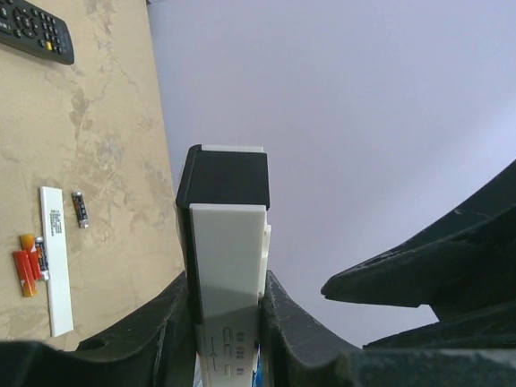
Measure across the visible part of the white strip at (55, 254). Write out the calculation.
Physical span ~ 14.9 cm
Edge pixels: (50, 188), (62, 333)
Span in the image = sqrt((62 - 50)**2 + (333 - 188)**2) = 145 px
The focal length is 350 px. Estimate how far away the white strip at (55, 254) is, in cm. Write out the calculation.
Depth = focal length * physical span / span in the image = 350 * 14.9 / 145 = 36.0 cm
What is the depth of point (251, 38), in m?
0.731
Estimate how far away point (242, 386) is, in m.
0.148
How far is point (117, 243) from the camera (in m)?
0.482
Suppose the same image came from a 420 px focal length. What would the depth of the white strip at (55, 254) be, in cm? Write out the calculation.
Depth = focal length * physical span / span in the image = 420 * 14.9 / 145 = 43.2 cm
